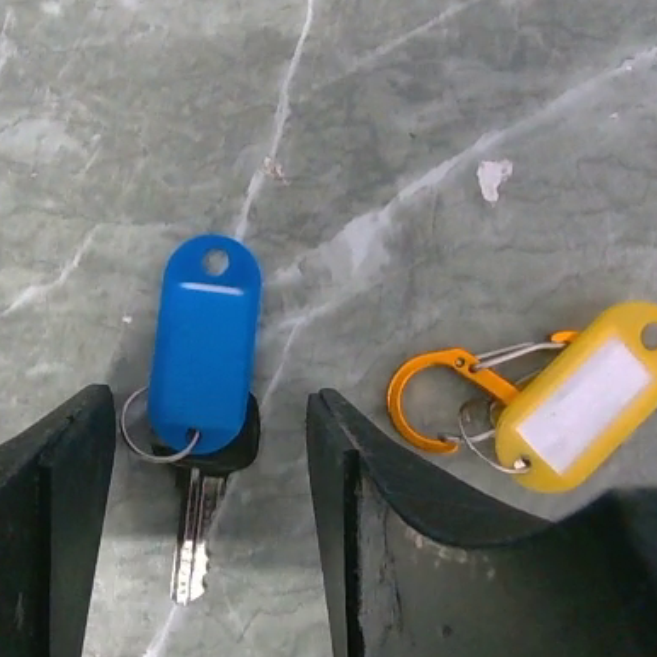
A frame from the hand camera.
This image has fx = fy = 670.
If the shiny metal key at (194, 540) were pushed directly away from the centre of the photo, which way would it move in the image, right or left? Left.
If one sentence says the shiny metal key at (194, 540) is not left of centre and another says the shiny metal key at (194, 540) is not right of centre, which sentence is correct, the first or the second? The second.
